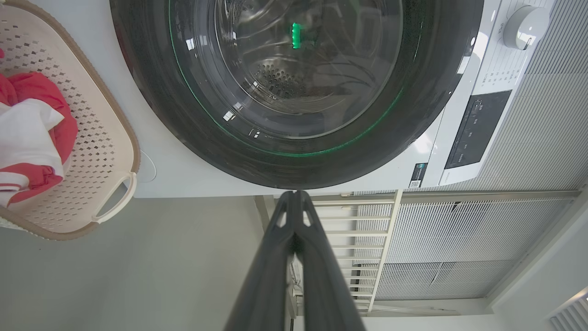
Prompt: Can you tell how much farther the camera is from pixel (463, 247) than from pixel (65, 299)? Measure in cm.
Response: 154.0 centimeters

Prompt: Can you tell how much farther the camera is from pixel (80, 304) than from pixel (210, 25)? Measure in cm.
Response: 9.8 centimeters

Prompt: Can you tell how much farther the camera is from pixel (150, 173) than from pixel (119, 74)? Measure in cm.
Response: 11.5 centimeters

Prompt: At what distance from the camera does pixel (147, 171) appear? Measure in cm.
Response: 49.5 centimeters

Prompt: What's the spatial distance between pixel (80, 304) and pixel (65, 299)? Measure in cm.
Response: 4.2 centimeters

Prompt: Estimate, in the real 3D scene, the distance from pixel (147, 171) to pixel (463, 247). Measure in cm.
Response: 245.2 centimeters

